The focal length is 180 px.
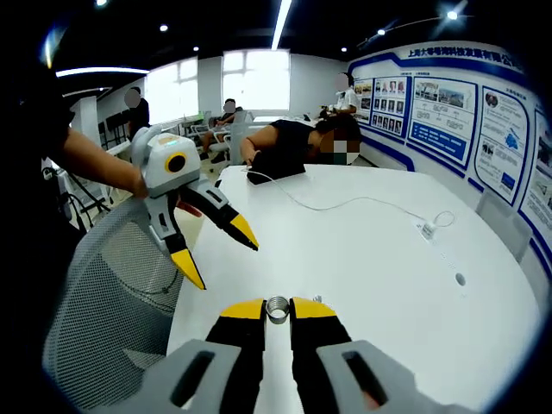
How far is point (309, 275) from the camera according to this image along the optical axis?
305mm

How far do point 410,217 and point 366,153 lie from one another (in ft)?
11.716

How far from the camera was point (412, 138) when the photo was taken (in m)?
1.989

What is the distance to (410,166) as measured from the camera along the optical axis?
2.198 m

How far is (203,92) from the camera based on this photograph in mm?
3514

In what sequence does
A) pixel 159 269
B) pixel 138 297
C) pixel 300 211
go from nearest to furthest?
pixel 138 297, pixel 159 269, pixel 300 211

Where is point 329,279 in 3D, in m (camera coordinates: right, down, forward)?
(0.089, 0.116, 0.295)

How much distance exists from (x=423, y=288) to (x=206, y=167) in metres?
3.346

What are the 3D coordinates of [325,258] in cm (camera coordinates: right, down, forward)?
(9.0, 8.6, 33.8)

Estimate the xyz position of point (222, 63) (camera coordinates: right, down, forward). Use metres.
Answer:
(-1.372, -3.671, 3.142)

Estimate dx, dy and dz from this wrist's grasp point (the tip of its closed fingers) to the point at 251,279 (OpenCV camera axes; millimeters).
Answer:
(-52, 51, 169)

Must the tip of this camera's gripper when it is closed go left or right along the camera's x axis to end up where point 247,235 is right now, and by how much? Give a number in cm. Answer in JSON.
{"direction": "left", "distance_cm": 4.3}

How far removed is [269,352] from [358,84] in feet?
15.139

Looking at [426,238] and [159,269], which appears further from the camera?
[426,238]

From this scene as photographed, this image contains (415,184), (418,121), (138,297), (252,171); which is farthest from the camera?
(418,121)

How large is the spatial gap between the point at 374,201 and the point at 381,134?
3090 mm

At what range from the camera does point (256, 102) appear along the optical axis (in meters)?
3.803

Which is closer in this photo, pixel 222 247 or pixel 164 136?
pixel 164 136

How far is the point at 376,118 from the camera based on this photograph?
280.0cm

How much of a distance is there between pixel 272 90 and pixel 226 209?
4.541m

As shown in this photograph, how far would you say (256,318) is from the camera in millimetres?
78

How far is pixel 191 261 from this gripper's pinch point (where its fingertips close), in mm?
110

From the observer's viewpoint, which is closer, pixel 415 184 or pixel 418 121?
pixel 415 184

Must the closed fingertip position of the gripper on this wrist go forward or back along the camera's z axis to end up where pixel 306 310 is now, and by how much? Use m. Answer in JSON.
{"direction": "back", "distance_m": 0.037}

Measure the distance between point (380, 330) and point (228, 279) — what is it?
0.876 feet

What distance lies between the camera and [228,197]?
0.537m

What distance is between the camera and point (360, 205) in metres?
0.507
